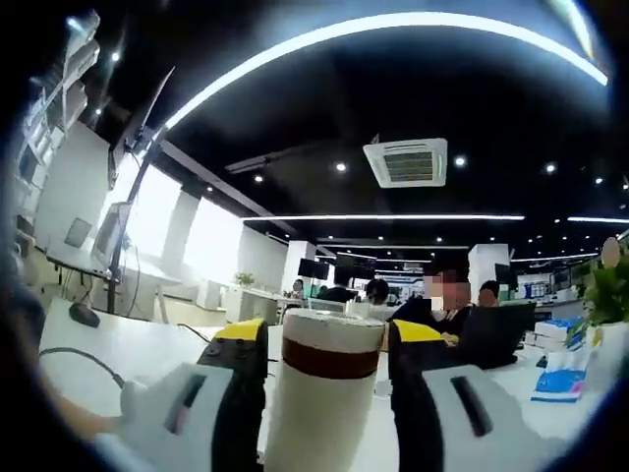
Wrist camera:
Is the spot at (493, 314) at a shallower depth than the spot at (157, 311)?
Options: No | Yes

Yes

Distance of the spot at (409, 165) relative to the spot at (294, 106)?
Options: 95 centimeters | 56 centimeters | 162 centimeters

162 centimeters

For this image, determine the depth of the spot at (328, 76).
Options: 248 centimeters | 85 centimeters | 174 centimeters | 121 centimeters

174 centimeters

Given 200 centimeters, is the spot at (214, 125) nearer the camera than that?
Options: No | Yes

No

Pick the farther one: the spot at (294, 106) or the spot at (343, 151).
Options: the spot at (294, 106) | the spot at (343, 151)

the spot at (343, 151)

Tell me if the spot at (409, 165) is nearer to the camera than 600 centimeters.
Options: Yes | No

Yes

How far would I have to move to get from the spot at (493, 314) to the spot at (157, 311) in a straight line?
Options: 177 centimeters | 249 centimeters | 496 centimeters | 352 centimeters

352 centimeters

